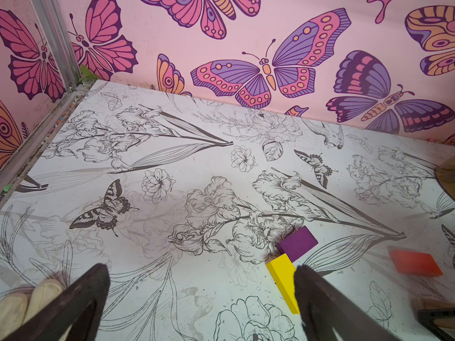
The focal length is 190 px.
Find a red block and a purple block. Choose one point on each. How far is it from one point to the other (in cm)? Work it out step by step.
Red block: pixel (413, 263), depth ≈ 29.7 cm
Purple block: pixel (297, 244), depth ≈ 28.6 cm
Offset in the image plane ≈ 18.9 cm
Depth offset = 29.7 - 28.6 = 1.1 cm
Straight-line distance = √(offset in the image plane² + depth offset²) = √(18.9² + 1.1²) = 18.9 cm
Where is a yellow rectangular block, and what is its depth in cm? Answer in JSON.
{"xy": [280, 266], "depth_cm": 26.2}
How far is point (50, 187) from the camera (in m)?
0.293
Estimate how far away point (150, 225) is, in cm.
28.3
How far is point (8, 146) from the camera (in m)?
0.354
